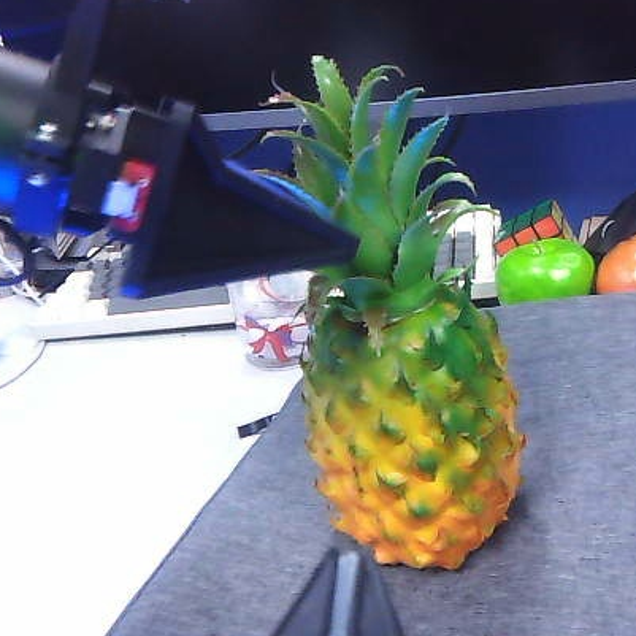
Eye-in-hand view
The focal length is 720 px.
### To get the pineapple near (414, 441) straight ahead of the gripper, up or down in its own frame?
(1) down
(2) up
(1)

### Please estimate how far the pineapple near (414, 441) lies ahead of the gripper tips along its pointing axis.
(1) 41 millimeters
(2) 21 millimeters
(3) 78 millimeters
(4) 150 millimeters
(4)

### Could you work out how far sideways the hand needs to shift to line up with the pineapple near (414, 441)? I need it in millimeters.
right 6 millimeters

